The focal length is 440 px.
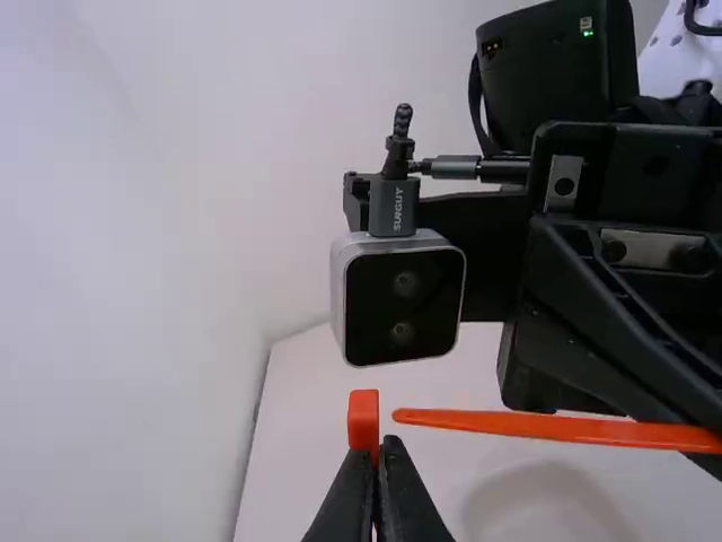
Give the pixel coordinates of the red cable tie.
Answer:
(363, 418)

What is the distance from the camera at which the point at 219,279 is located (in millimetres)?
844

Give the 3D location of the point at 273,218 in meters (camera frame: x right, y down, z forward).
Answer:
(-0.200, -0.116, 0.904)

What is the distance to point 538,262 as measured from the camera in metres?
0.131

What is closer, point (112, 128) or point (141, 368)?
point (141, 368)

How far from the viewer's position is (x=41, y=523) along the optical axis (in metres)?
0.332

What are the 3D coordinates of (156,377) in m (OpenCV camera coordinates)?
(-0.264, 0.126, 0.538)

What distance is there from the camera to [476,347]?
0.658 metres

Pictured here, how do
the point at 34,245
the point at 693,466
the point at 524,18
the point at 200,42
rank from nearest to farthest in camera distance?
the point at 524,18 < the point at 693,466 < the point at 34,245 < the point at 200,42

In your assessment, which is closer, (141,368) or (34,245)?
(34,245)

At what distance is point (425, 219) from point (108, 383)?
1.474 feet

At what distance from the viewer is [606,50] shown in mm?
171

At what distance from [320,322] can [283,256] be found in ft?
0.530

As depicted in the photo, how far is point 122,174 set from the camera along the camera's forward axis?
0.658 metres

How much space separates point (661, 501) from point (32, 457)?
0.526m

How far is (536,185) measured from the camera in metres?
0.142

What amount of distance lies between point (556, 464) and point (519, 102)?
387 millimetres

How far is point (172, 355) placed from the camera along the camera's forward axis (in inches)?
23.21
